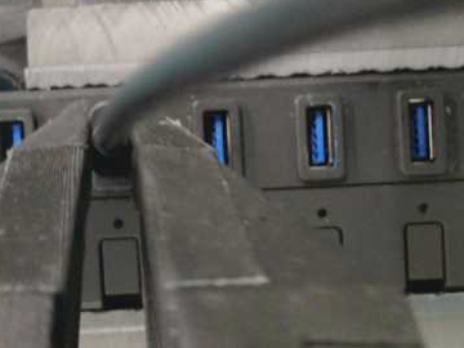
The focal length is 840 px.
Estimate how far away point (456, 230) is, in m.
0.170
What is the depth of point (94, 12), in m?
0.172
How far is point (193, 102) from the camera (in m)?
0.172
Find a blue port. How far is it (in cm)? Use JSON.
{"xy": [319, 116], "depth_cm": 17.2}
